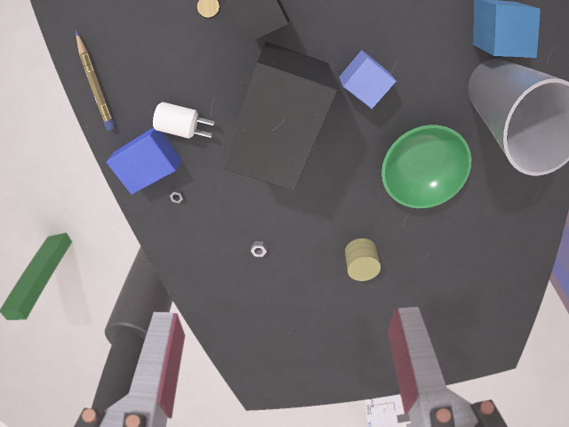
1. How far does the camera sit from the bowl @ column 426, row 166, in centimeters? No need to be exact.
~38 centimeters.
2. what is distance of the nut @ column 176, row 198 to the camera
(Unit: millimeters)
~408 millimeters.
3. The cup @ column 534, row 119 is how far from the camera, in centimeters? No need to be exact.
~30 centimeters.
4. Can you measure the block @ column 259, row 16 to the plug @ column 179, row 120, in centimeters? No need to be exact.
~12 centimeters.
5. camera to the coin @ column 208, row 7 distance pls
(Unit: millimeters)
~294 millimeters.
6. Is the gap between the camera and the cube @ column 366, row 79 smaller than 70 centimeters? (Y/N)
Y.
